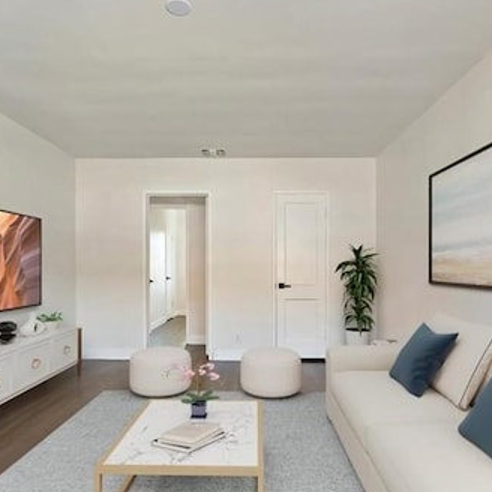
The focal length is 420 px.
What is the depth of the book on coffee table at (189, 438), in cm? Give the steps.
Opposite edges: (152, 443), (226, 433)
Real size ≈ 35.9 cm
Apparent size = √((226 - 152)² + (443 - 433)²) = 75 px
Distance from the camera = focal length · real size / apparent size = 420 · 35.9 / 75 = 201.0 cm
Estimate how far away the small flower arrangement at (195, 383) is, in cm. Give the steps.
Opposite edges: (167, 375), (219, 375)
Real size ≈ 29.0 cm
Apparent size = 219 - 167 = 52 px
Distance from the camera = focal length · real size / apparent size = 420 · 29.0 / 52 = 234.2 cm
